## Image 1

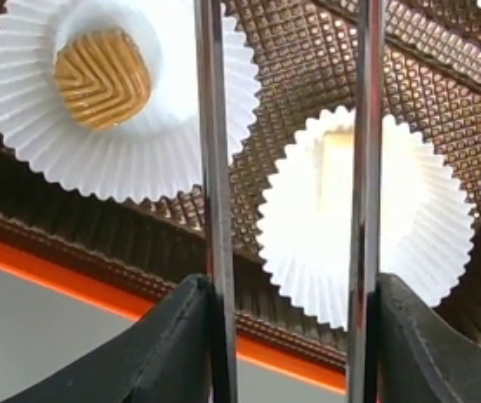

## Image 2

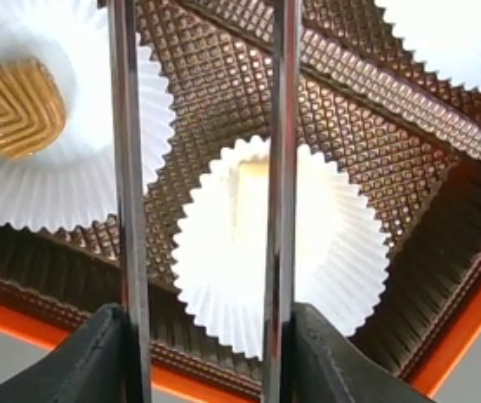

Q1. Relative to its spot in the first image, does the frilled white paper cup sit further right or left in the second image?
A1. Left.

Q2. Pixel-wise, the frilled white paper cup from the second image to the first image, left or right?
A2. Right.

